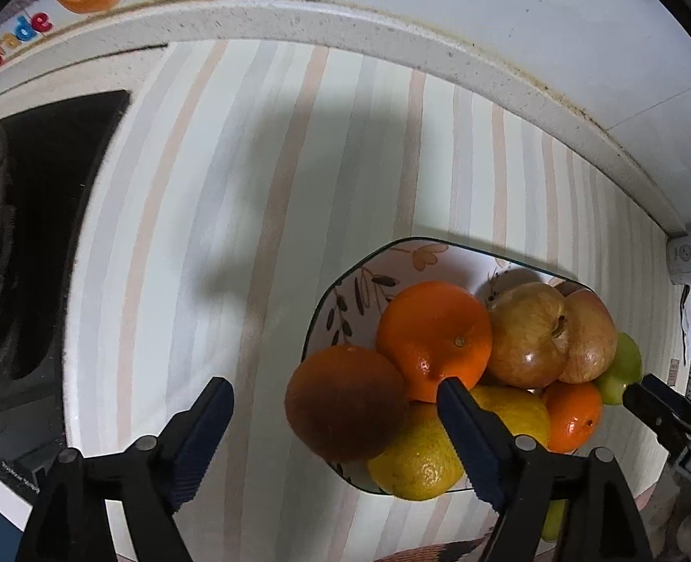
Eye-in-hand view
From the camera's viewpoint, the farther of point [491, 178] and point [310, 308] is point [491, 178].
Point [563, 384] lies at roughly 17.4 cm from the camera.
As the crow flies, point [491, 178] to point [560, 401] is 17.7 cm.
